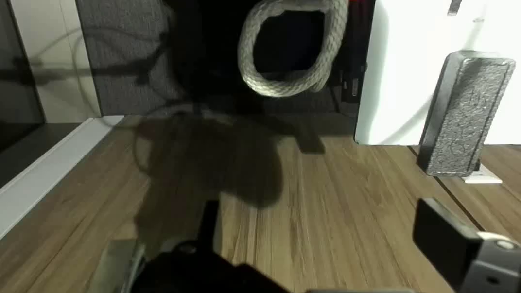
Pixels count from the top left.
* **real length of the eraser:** 5.3 in.
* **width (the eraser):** 2.6 in.
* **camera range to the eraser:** 14.4 in.
